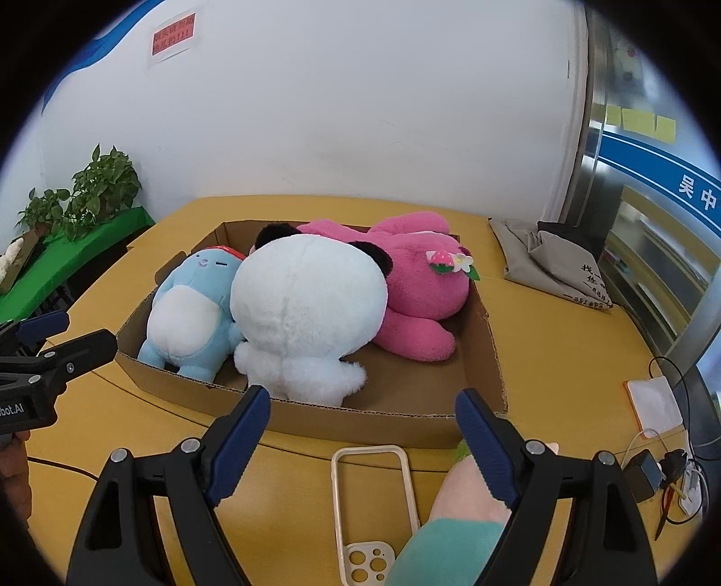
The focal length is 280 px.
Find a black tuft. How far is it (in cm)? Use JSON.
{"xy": [376, 253], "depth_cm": 29.5}
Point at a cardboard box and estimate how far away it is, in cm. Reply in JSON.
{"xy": [404, 405], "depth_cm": 30.2}
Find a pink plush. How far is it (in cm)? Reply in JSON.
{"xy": [424, 295], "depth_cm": 33.9}
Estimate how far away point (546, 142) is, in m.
0.61
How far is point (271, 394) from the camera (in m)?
0.26
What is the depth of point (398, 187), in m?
0.82
